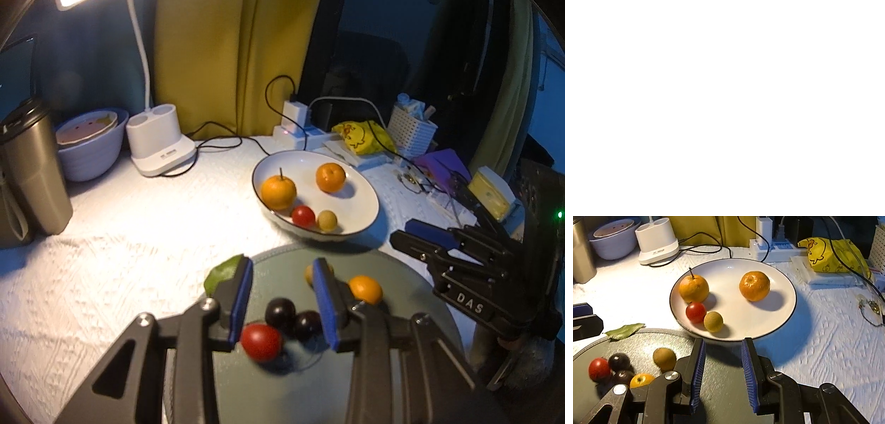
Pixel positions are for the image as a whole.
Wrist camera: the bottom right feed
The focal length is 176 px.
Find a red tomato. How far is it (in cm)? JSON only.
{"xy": [599, 368], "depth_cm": 14.8}
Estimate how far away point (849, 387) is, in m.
0.141
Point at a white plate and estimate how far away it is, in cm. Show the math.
Position in the image: (780, 284)
Edge pixels: (669, 302), (796, 296)
Size in pixels = √((796 - 669)² + (302 - 296)²) = 127 px
Actual size ≈ 17.5 cm
Depth = focal length · actual size / size in pixels = 176 · 17.5 / 127 = 24.3 cm
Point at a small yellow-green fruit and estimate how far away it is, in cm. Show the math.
Position in the image: (713, 321)
Edge pixels: (704, 316), (722, 328)
Size in pixels = √((722 - 704)² + (328 - 316)²) = 22 px
Actual size ≈ 2.5 cm
Depth = focal length · actual size / size in pixels = 176 · 2.5 / 22 = 20.0 cm
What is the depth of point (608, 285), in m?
0.317
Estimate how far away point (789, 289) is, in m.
0.245
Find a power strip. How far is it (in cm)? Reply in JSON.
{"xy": [774, 249], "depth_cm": 34.6}
